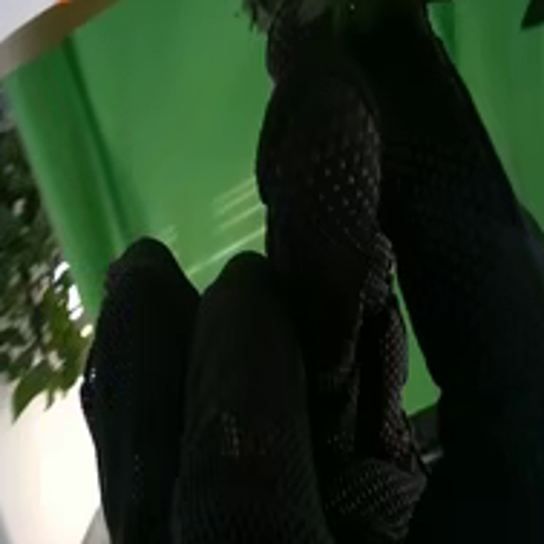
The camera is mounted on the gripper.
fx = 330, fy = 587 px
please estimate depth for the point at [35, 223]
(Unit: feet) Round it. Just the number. 8
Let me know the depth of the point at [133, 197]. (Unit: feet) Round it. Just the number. 4
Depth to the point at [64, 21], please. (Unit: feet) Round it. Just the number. 1
